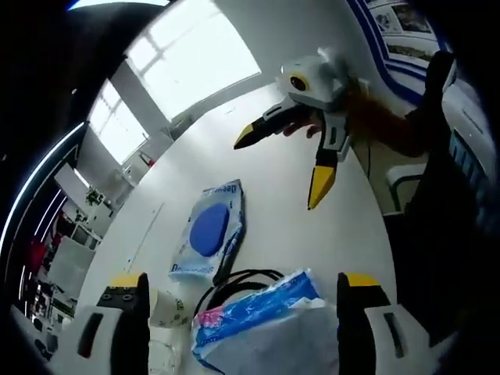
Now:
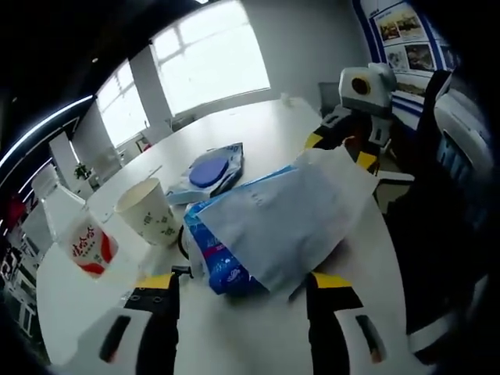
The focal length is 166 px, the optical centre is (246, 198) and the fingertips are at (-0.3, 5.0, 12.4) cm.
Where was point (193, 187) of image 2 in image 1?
[196, 255]
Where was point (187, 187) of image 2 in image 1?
[190, 254]
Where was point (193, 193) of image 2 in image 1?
[197, 276]
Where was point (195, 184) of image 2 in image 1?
[198, 252]
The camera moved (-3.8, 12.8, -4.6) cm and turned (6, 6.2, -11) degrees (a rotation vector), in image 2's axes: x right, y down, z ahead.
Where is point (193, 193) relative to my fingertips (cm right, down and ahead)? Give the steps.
Same point in image 1: (197, 276)
Lens distortion: too large to triangulate
Depth by eye ~ 25.6 cm
Right of the camera ~ -8.6 cm
Down from the camera ~ -0.8 cm
Offset = (right, down, depth) - fingertips = (-8.6, -0.8, 25.6) - (-0.3, 5.0, 12.4) = (-8.3, -5.8, 13.2) cm
Between the fingers? no
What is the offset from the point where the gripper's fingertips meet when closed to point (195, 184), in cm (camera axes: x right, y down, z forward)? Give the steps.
Same point in image 1: (198, 252)
Lens distortion: small
Corrected for the turn = (198, 252) rotated by (-6, -6.2, 11) degrees = (163, 262)
Disparity in y = 262 - 184 = 78 px
Pixels from centre = 262 - 198 = 64 px
Depth = (focal length * move down - pixels from centre * move ahead) / disparity = (166 * 12.8 - 64 * (-4.6)) / 78 = (2124.8 - (-294.4)) / 78 = 2419.2 / 78 = 31.0 cm
Right of the camera ~ -9.9 cm
Down from the camera ~ -2.6 cm
Offset = (right, down, depth) - fingertips = (-9.9, -2.6, 31.0) - (-0.3, 5.0, 12.4) = (-9.6, -7.6, 18.6) cm
Between the fingers? no
